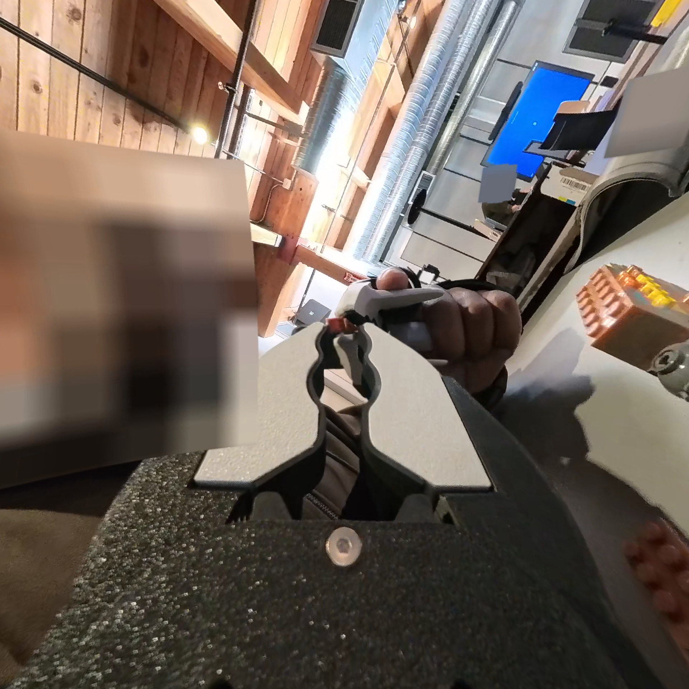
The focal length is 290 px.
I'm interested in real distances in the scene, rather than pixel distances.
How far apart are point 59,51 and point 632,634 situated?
2803 millimetres

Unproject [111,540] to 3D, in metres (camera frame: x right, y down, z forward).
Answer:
(-0.043, 0.036, 0.053)

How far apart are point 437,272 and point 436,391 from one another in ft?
16.413

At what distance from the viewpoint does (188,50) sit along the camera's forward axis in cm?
213.5

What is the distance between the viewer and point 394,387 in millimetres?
91

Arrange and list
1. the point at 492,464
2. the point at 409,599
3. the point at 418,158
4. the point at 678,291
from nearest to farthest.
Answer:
the point at 409,599 → the point at 492,464 → the point at 678,291 → the point at 418,158

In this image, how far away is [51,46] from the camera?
5.185ft

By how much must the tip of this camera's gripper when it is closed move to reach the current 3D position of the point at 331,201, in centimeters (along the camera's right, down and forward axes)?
(-18.3, -204.9, 401.3)

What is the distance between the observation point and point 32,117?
1.636 meters

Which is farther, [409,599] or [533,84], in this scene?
[533,84]

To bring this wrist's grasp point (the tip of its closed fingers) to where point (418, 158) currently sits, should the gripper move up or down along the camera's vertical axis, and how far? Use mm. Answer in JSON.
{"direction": "up", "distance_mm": 2950}

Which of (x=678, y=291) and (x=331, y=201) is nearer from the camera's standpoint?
(x=678, y=291)

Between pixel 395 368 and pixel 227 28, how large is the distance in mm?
2902

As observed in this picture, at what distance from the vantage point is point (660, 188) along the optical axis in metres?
0.216

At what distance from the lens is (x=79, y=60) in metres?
1.690

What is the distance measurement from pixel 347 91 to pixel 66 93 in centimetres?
197.9

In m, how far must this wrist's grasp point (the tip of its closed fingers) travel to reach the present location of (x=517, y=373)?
0.230

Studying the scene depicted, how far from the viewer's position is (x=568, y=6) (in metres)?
4.130

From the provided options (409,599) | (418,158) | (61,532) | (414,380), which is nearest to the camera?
(409,599)

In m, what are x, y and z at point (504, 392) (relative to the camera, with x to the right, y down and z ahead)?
(0.145, 0.043, 0.262)

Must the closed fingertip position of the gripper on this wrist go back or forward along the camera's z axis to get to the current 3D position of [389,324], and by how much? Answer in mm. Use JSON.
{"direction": "forward", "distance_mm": 56}

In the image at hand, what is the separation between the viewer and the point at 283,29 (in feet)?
8.562

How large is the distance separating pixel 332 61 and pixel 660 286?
10.551ft

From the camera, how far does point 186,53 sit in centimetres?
213.7

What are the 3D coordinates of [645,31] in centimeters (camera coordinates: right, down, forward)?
(137.1, -142.7, 131.7)

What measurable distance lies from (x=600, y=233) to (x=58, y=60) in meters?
2.719

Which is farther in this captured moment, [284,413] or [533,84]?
[533,84]
